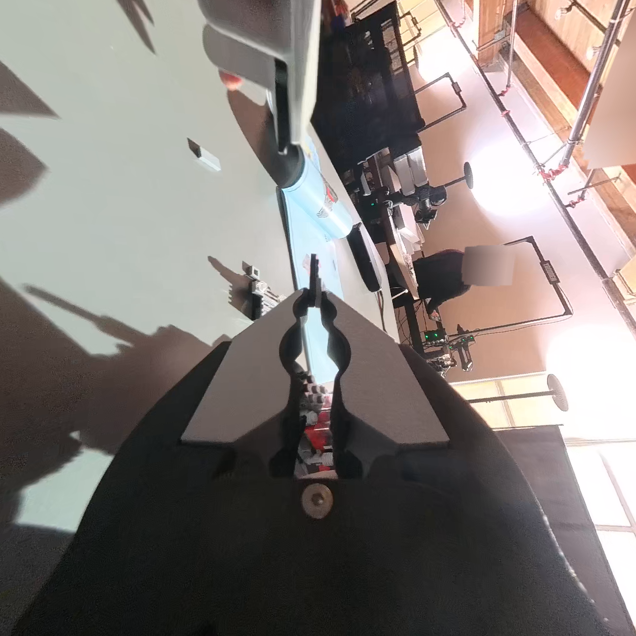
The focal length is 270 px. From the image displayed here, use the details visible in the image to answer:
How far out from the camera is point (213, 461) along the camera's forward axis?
0.197 feet

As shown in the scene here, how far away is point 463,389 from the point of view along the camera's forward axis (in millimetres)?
3554

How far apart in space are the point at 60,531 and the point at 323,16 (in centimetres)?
311.7

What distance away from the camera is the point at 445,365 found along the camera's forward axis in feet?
9.906

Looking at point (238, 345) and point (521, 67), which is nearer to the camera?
point (238, 345)

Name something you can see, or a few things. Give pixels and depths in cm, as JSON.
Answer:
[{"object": "small grey brick", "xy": [206, 156], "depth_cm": 17.6}]

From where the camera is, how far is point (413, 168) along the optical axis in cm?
117.3

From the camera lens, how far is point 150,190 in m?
0.133

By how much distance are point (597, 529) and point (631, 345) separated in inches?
75.53

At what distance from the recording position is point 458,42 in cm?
489.8

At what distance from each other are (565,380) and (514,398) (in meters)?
0.583

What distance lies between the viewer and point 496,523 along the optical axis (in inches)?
2.03

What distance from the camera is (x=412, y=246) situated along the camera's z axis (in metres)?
1.689

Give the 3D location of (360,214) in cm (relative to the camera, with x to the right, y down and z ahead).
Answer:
(21.5, -52.6, 135.7)

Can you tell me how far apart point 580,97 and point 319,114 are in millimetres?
4432

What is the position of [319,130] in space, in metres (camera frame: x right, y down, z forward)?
(0.007, -0.829, 1.181)

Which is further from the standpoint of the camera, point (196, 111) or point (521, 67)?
point (521, 67)

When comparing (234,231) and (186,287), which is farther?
(234,231)
